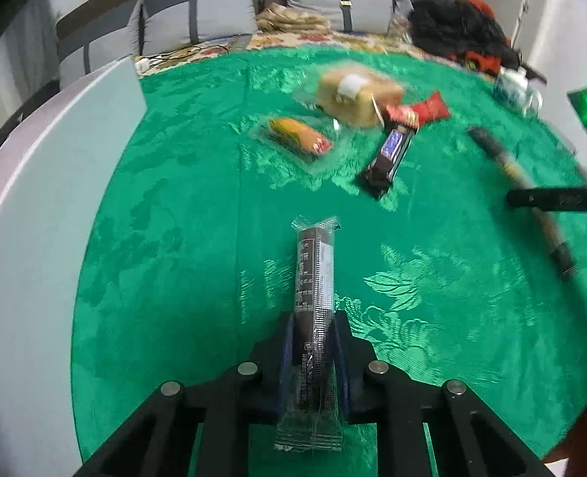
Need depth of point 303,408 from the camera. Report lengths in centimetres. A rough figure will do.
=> Maybe 9 centimetres.
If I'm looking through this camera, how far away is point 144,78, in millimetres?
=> Maybe 418 millimetres.
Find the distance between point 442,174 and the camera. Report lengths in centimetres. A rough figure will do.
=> Its depth is about 21 centimetres.
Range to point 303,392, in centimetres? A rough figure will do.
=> About 10 centimetres.
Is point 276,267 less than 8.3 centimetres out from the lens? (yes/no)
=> No
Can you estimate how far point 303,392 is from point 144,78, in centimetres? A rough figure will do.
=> They're about 64 centimetres apart.
